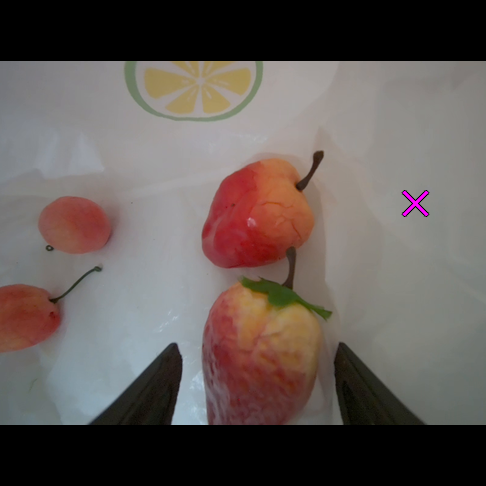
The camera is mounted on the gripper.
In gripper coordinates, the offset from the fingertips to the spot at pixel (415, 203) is 0.100 m right, 0.049 m up and 0.060 m forward.
